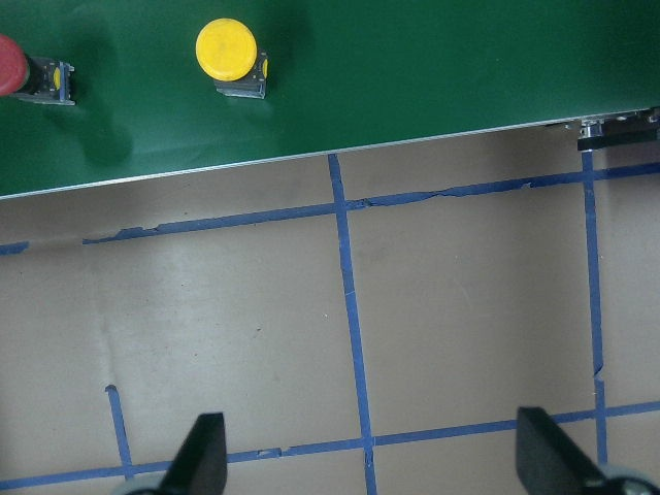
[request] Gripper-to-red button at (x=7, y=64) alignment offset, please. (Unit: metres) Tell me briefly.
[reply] Just 0.225 meters to the left and 0.160 meters up.
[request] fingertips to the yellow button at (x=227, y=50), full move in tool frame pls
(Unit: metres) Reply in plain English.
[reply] Estimate: 0.083 meters to the left, 0.172 meters up and 0.184 meters forward.
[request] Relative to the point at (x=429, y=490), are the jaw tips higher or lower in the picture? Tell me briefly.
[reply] In the picture, the jaw tips appear higher than the point at (x=429, y=490).
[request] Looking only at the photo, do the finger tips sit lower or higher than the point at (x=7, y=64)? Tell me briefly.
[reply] The finger tips are lower in the photo.
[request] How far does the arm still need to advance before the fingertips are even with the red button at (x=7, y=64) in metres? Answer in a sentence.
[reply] That'd be 0.169 meters.
